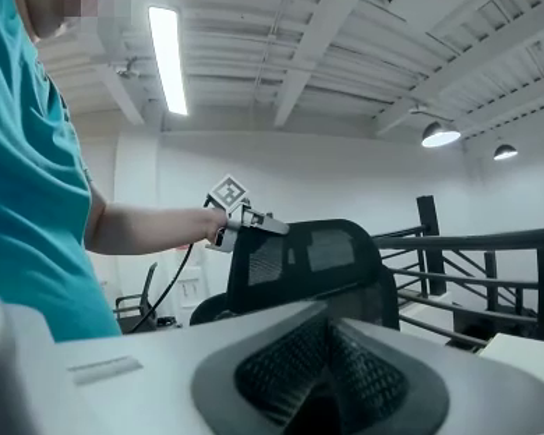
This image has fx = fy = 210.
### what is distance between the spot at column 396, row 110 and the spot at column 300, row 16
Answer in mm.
2134

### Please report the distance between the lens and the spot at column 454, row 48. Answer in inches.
58.7

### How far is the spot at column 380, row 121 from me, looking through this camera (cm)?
309.0

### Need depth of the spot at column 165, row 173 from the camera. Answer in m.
3.078

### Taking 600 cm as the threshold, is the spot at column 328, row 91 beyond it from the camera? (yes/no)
No

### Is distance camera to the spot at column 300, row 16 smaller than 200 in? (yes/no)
Yes

